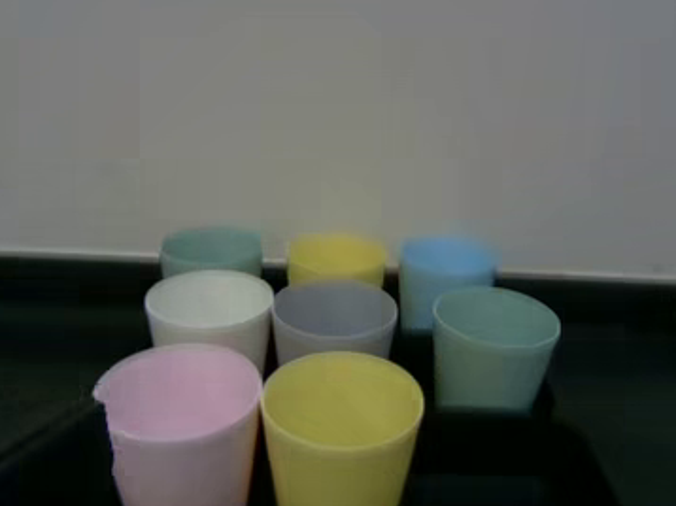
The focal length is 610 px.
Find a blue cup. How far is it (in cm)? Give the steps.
Pixel: (454, 253)
Endpoints: (401, 284), (491, 284)
Size in pixels = 491 - 401 = 90 px
Actual size ≈ 6.6 cm
Depth = focal length * actual size / size in pixels = 610 * 6.6 / 90 = 44.7 cm
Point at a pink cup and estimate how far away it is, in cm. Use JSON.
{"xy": [178, 395], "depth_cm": 30.4}
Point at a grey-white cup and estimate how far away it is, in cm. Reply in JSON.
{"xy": [333, 314], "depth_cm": 40.2}
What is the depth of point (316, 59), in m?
0.459
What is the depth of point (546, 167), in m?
0.496
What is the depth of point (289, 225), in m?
0.507
